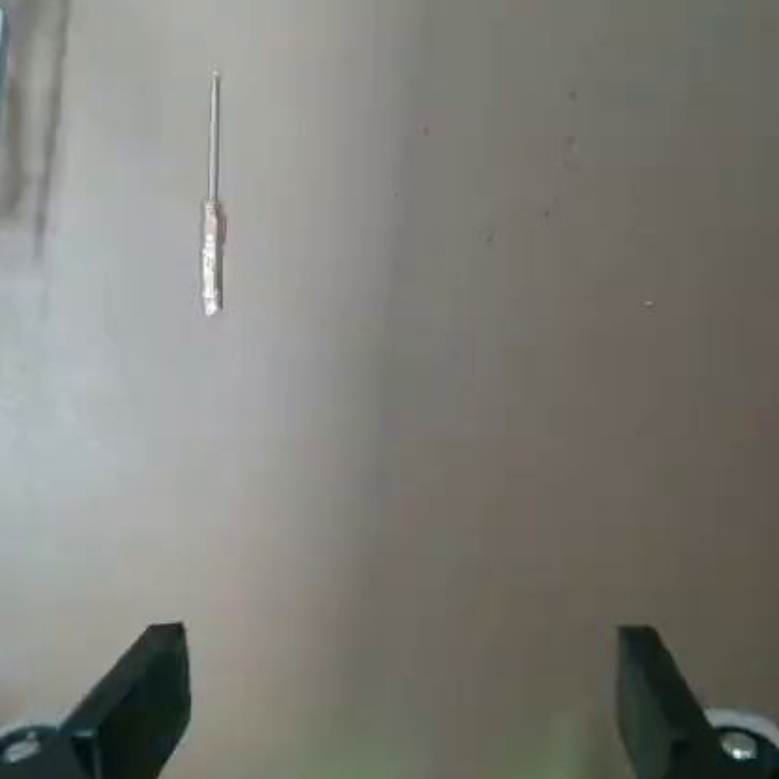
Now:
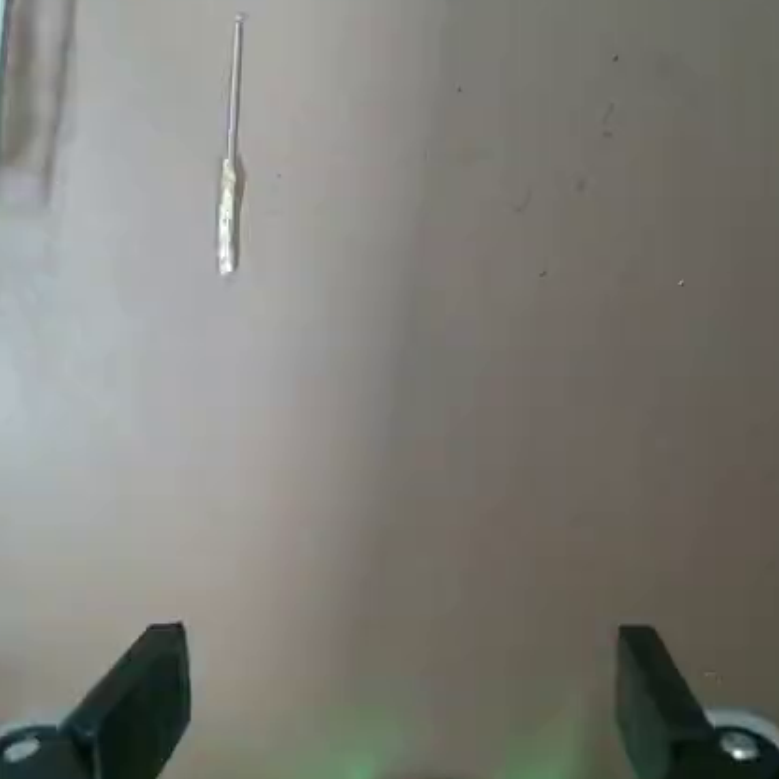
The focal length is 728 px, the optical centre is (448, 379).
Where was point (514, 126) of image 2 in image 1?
[478, 161]
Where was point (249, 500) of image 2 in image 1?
[241, 532]
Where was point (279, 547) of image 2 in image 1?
[272, 577]
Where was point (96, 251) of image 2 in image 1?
[87, 297]
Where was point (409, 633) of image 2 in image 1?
[402, 658]
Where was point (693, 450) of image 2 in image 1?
[670, 463]
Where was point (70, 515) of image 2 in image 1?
[67, 554]
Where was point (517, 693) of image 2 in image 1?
[512, 714]
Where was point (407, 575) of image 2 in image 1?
[397, 599]
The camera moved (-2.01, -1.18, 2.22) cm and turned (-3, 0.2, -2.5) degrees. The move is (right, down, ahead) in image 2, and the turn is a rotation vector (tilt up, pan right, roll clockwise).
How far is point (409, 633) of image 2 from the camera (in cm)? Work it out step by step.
In image 1: (402, 658)
Lens distortion: small
Without the rotation = (402, 658) rotated by (3, -0.2, 2.5) degrees = (389, 613)
Disparity in x = 389 − 409 = -20 px
Pixels from centre = 389 − 448 = -59 px
Depth = (focal length × move right − pixels from centre × move ahead) ÷ disparity = (728 × (-2.01) − (-59) × 2.22) ÷ (-20) = (-1463.28 − (-130.98)) ÷ (-20) = -1332.3 ÷ (-20) = 66.6 cm
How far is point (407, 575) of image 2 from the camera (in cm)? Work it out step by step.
In image 1: (397, 599)
Lens distortion: small
Without the rotation = (397, 599) rotated by (3, -0.2, 2.5) degrees = (387, 556)
Disparity in x = 387 − 407 = -20 px
Pixels from centre = 387 − 448 = -61 px
Depth = (focal length × move right − pixels from centre × move ahead) ÷ disparity = (728 × (-2.01) − (-61) × 2.22) ÷ (-20) = (-1463.28 − (-135.42)) ÷ (-20) = -1327.86 ÷ (-20) = 66.4 cm
